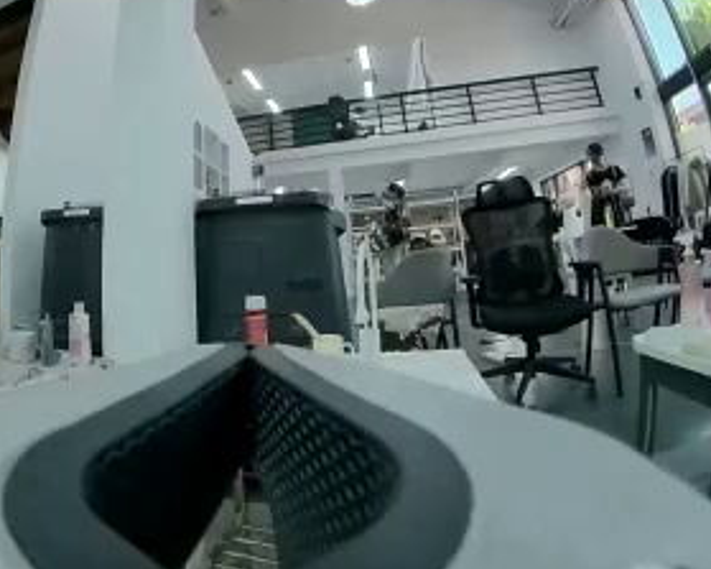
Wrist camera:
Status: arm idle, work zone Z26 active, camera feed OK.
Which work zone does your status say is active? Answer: Z26
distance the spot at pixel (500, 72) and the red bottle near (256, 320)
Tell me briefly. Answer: ~6.90 m
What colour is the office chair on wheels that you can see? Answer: Black
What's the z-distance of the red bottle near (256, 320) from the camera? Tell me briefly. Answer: Maybe 1.10 m.
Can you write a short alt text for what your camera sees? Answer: A robot gripper over a table in a bright, high-ceilinged workspace with chairs, large bins and a railed upper level.
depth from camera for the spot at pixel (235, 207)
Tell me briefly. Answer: 1.26 m from the camera.
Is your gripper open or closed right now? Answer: Closed
